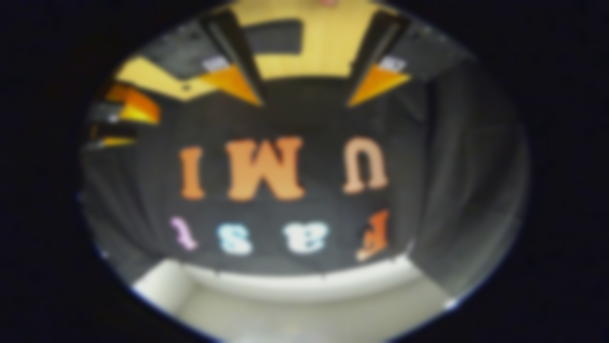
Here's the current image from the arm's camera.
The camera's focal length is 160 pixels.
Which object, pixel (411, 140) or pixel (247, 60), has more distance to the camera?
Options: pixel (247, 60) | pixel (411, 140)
pixel (411, 140)
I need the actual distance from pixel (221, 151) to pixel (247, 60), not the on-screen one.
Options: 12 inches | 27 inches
27 inches
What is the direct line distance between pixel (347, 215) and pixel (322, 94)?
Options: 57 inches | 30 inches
30 inches
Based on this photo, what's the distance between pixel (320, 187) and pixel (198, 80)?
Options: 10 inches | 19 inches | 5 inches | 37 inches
37 inches
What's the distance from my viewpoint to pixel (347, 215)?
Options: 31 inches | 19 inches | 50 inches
31 inches
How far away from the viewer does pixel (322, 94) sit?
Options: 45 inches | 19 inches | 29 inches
29 inches
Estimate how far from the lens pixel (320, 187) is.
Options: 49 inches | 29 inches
29 inches
